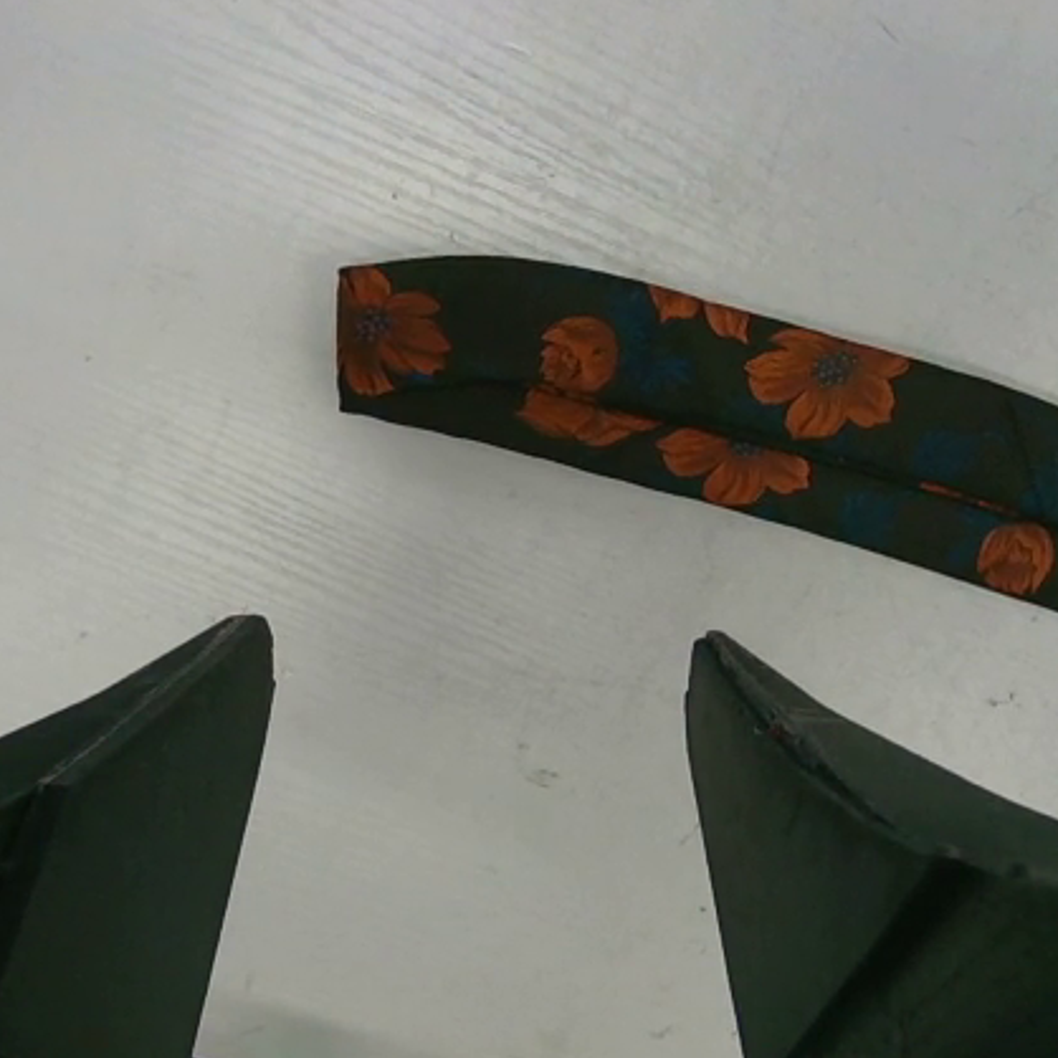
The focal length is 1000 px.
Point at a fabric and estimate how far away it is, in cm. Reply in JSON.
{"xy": [882, 451], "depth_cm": 28.3}
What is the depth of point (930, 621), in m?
0.300
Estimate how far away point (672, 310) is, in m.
0.271
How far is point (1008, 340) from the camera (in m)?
0.280
